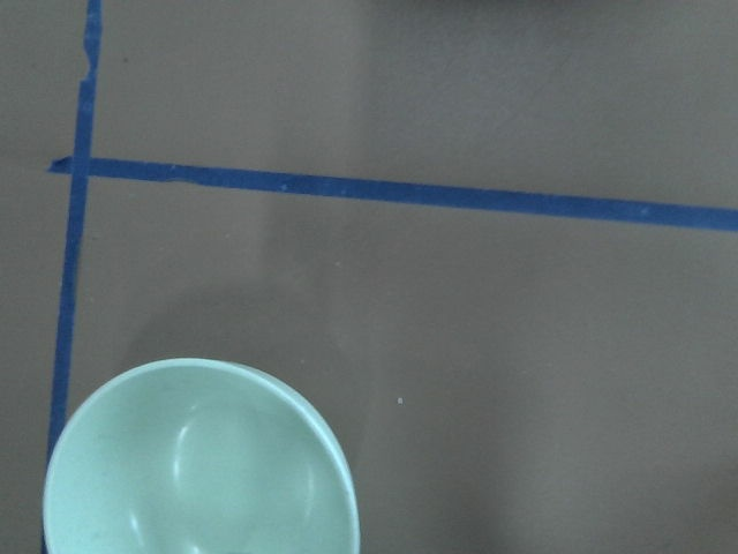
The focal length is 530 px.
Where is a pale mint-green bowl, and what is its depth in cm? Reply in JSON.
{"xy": [190, 456], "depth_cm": 26.7}
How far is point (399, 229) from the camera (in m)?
0.261
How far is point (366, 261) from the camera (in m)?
0.264
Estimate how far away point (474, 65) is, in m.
0.255
